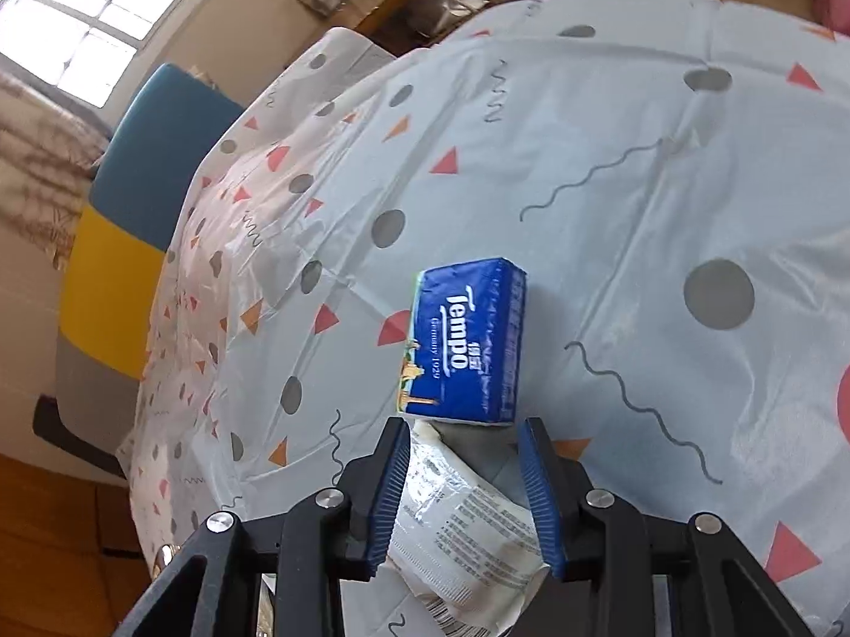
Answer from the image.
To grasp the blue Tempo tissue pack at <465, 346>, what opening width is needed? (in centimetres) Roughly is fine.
5 centimetres.
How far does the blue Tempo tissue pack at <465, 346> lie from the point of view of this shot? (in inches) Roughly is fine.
6 inches.
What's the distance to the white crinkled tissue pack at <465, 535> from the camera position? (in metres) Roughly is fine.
0.13 metres.
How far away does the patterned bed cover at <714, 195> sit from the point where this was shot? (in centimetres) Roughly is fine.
13 centimetres.
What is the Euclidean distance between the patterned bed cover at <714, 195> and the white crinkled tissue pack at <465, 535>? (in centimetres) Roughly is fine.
18 centimetres.
